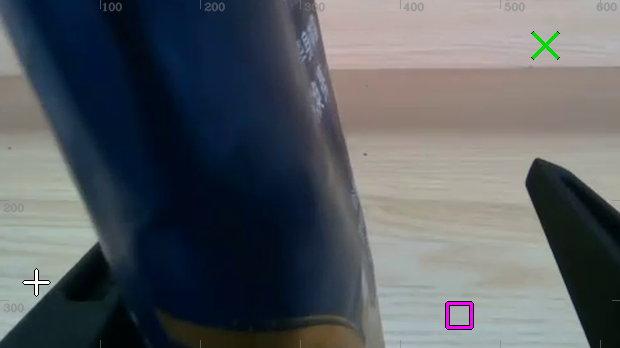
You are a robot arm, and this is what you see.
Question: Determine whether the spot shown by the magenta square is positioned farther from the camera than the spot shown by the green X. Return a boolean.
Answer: false

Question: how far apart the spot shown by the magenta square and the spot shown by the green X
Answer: 302mm or so.

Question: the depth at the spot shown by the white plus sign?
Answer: It's roughly 216mm from the lens.

